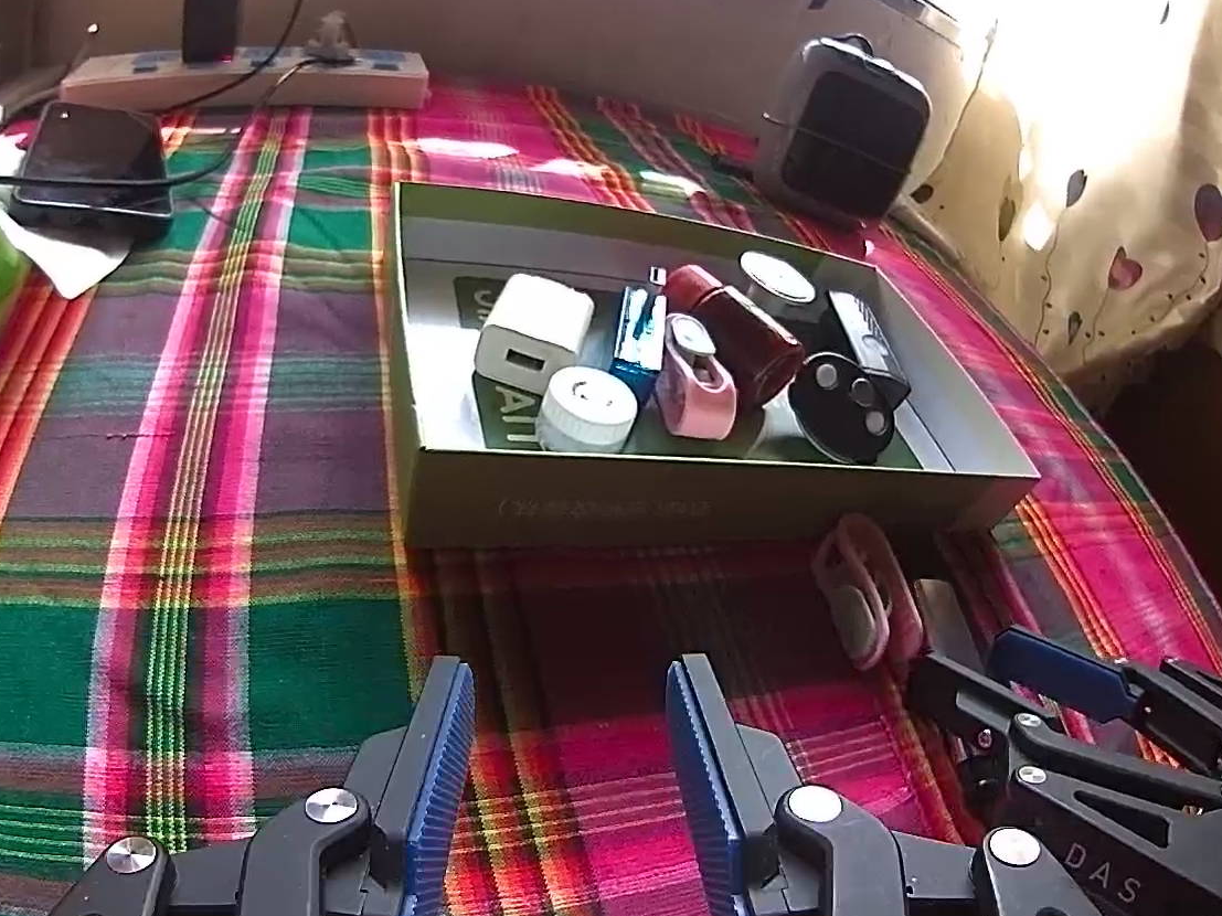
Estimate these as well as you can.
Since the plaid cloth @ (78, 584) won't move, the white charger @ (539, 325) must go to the left in the image to meet it.
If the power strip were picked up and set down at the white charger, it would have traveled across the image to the right.
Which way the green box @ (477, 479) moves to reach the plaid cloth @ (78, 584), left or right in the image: left.
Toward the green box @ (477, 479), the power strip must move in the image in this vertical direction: down.
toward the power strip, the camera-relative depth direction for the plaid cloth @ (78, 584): farther
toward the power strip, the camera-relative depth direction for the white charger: farther
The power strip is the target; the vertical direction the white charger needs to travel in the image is up.
